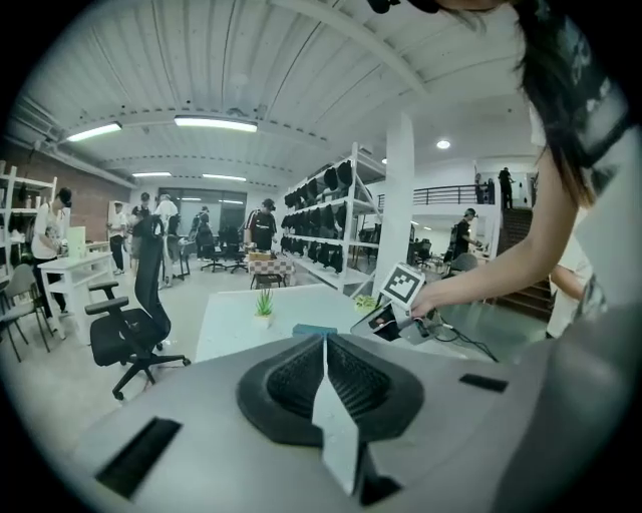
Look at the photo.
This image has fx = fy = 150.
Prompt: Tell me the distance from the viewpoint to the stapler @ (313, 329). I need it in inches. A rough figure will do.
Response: about 15 inches

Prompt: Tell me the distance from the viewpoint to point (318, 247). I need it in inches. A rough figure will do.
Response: about 70 inches

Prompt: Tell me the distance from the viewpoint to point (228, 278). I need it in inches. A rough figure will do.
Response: about 116 inches

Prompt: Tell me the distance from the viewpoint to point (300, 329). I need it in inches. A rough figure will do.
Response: about 16 inches

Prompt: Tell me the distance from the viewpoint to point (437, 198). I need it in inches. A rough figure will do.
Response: about 213 inches

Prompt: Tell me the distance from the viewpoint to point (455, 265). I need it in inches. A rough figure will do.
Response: about 76 inches

